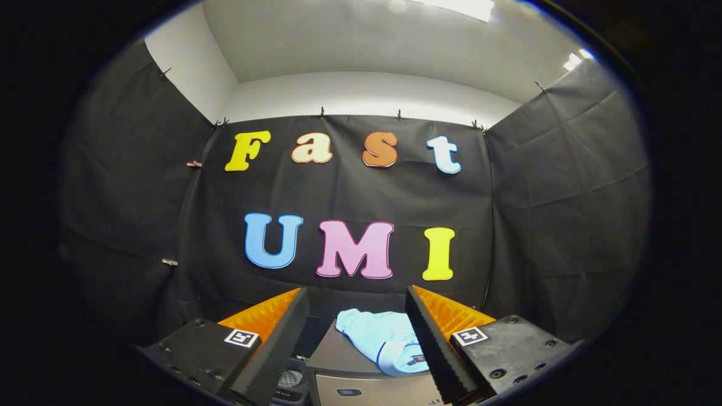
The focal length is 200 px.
From the lens, the clothes at (385, 341) is about 359 mm away.
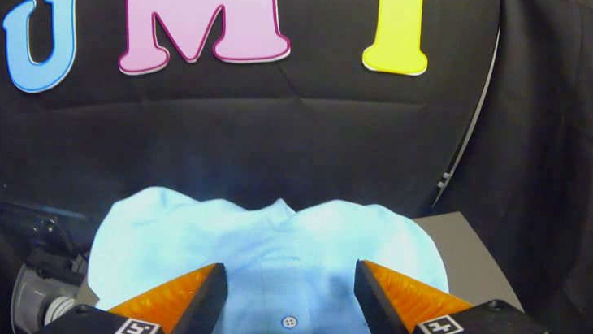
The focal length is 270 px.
From the lens, the booth wall at (254, 130) is about 536 mm away.
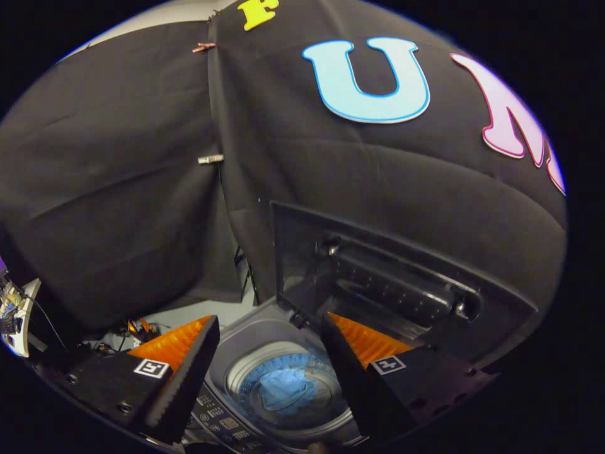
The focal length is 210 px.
From the lens, the washing machine at (240, 340) is about 298 mm away.
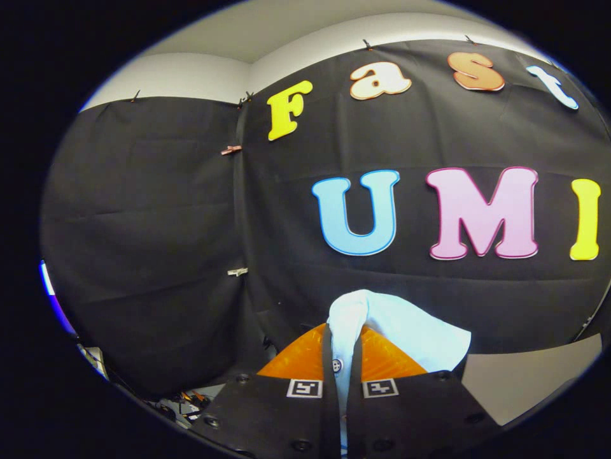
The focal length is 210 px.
From the lens, point (338, 89) is about 653 mm away.
